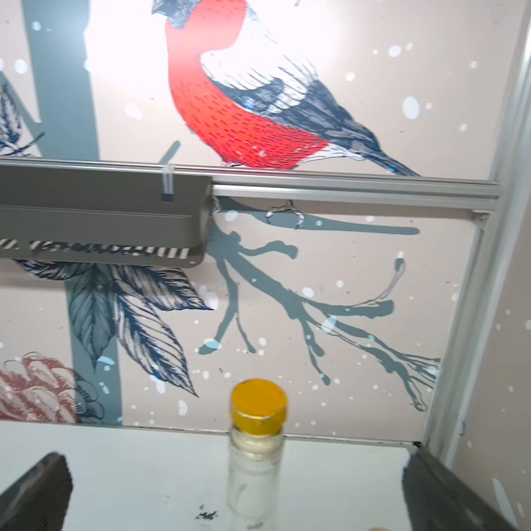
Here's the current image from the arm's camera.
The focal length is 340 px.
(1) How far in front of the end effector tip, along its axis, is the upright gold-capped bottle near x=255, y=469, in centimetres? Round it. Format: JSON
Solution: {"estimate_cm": 5}
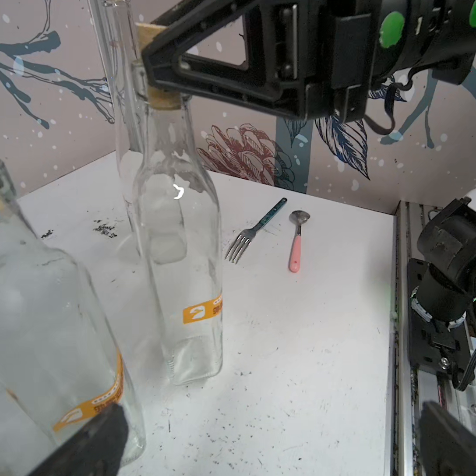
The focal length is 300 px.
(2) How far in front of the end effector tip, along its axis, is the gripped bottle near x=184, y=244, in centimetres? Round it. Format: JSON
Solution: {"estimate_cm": 11}
